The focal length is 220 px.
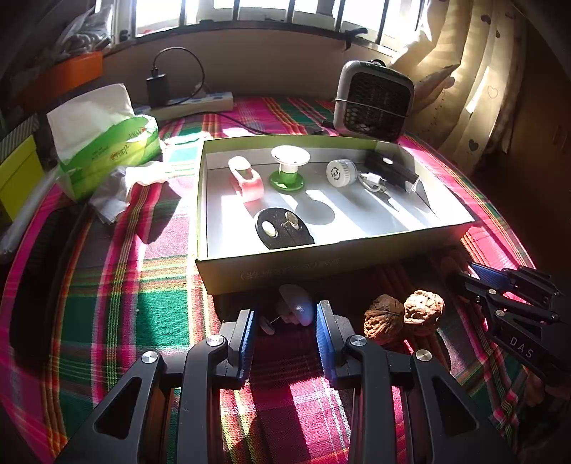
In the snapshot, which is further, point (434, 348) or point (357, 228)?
point (357, 228)

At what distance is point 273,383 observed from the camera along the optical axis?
100mm

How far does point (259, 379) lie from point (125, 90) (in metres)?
0.348

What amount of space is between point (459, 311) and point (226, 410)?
0.185 m

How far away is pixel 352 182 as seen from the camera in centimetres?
20.7

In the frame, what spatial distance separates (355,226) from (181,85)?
557mm

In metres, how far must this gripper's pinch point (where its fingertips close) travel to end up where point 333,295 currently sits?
0.033

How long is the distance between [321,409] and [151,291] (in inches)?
4.94

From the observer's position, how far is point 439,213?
202 mm

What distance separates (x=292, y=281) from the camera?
0.445ft

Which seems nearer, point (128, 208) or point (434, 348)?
point (434, 348)

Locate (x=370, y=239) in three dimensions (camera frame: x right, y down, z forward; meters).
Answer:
(0.049, -0.002, 0.121)

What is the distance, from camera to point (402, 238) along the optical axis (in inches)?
5.23

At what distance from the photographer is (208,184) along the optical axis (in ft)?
0.639

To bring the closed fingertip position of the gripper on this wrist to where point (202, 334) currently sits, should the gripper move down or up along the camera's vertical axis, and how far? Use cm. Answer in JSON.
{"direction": "down", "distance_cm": 1.8}

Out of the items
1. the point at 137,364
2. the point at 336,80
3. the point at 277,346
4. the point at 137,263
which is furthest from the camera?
the point at 336,80

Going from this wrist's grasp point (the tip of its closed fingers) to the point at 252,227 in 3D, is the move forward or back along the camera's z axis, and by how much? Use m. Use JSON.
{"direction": "forward", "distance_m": 0.035}

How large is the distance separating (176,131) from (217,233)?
9.63 inches

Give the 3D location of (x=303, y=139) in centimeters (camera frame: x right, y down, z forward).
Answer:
(1.9, -10.9, 21.4)

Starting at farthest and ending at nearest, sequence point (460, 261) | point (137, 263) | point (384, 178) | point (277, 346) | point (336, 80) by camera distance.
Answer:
point (336, 80)
point (384, 178)
point (460, 261)
point (137, 263)
point (277, 346)

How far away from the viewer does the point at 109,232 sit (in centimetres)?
14.9

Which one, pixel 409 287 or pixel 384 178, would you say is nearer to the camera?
pixel 409 287

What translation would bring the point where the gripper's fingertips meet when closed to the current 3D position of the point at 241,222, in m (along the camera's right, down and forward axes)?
(-0.034, -0.050, 0.037)

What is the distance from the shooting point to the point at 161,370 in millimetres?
60

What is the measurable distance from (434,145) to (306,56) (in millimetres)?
530

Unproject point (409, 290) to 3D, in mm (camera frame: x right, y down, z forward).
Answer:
(94, 36, 145)

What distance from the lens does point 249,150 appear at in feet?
0.684
